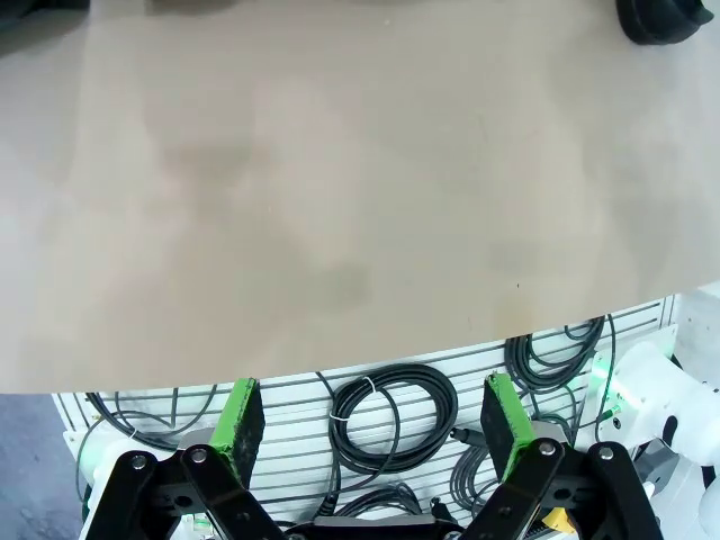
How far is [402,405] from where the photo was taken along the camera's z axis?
53.5cm

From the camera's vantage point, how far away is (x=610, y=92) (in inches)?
12.45

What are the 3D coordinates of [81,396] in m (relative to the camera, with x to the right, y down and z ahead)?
(-0.387, 0.170, 0.456)

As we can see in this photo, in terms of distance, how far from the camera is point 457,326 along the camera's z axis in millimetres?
351

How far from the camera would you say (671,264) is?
1.273 feet

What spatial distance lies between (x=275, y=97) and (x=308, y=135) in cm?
3.8

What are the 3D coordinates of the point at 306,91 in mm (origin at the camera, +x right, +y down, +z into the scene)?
(-39, -134, 276)

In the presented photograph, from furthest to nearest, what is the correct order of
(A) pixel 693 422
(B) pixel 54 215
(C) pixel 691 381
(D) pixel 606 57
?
(C) pixel 691 381 → (A) pixel 693 422 → (D) pixel 606 57 → (B) pixel 54 215

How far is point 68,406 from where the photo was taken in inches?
17.96

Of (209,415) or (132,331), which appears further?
(209,415)

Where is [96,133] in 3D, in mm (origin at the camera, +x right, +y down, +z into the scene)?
(-202, -108, 253)

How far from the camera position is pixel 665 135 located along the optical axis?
1.118ft

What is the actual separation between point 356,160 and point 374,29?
0.105 m

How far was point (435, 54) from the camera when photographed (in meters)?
0.283

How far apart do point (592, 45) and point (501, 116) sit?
0.138 metres

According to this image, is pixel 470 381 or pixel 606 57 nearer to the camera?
pixel 606 57

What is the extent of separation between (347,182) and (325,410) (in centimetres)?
33.1

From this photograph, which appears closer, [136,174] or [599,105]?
[136,174]

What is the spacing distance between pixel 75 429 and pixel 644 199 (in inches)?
31.17

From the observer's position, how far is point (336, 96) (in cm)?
28.1

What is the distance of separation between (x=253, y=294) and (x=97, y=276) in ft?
0.439

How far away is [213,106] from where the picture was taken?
0.874 ft

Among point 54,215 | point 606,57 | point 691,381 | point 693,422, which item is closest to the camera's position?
point 54,215
